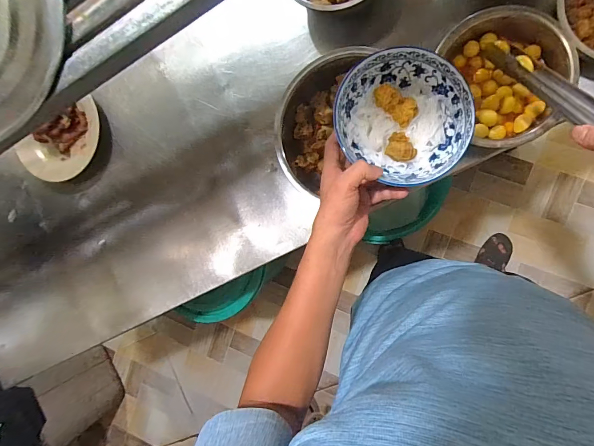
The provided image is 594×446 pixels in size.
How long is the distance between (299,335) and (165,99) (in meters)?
0.586

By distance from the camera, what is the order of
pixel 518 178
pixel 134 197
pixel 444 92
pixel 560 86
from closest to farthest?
1. pixel 560 86
2. pixel 444 92
3. pixel 134 197
4. pixel 518 178

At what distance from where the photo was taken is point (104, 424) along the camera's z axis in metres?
1.664

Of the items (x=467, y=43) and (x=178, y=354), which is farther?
(x=178, y=354)

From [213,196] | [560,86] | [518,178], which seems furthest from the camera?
[518,178]

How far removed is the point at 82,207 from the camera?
80.3 cm

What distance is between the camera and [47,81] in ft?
1.297

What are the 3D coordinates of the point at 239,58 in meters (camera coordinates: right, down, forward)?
(-0.108, -0.319, 0.669)

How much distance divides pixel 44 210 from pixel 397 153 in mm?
730

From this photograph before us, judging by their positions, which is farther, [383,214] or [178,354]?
[178,354]

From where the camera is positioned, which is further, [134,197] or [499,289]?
[134,197]

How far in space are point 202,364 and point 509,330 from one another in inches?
64.13

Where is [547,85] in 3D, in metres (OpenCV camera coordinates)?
(0.293, -0.161, 0.367)

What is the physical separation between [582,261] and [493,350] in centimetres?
117.4

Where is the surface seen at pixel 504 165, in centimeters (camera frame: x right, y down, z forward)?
(73.9, -20.3, 113.4)

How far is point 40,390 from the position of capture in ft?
4.457

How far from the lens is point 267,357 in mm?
399

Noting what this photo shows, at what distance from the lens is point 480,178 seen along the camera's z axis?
3.811 ft

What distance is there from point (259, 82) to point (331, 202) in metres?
0.379

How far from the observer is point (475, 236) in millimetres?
1190

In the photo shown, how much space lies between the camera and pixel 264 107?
65.7 centimetres

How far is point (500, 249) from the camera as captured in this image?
115.4 cm

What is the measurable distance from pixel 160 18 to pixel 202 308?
0.746 m
